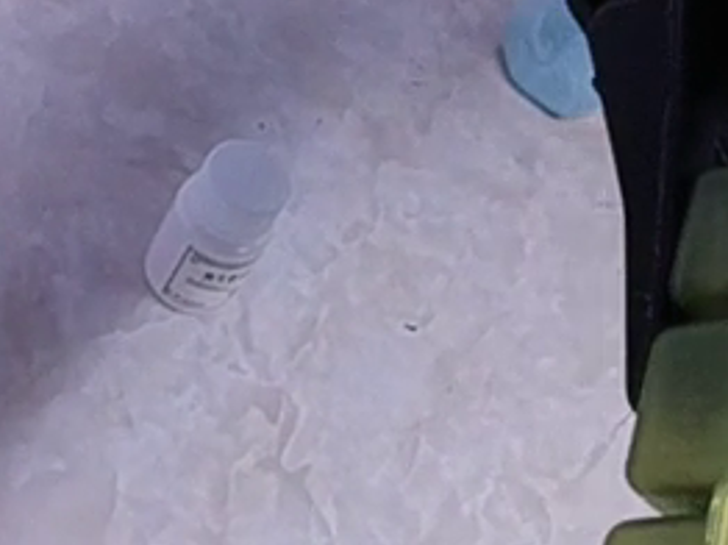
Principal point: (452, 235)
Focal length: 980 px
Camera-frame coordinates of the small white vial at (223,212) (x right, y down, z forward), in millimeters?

(-69, -7, 290)

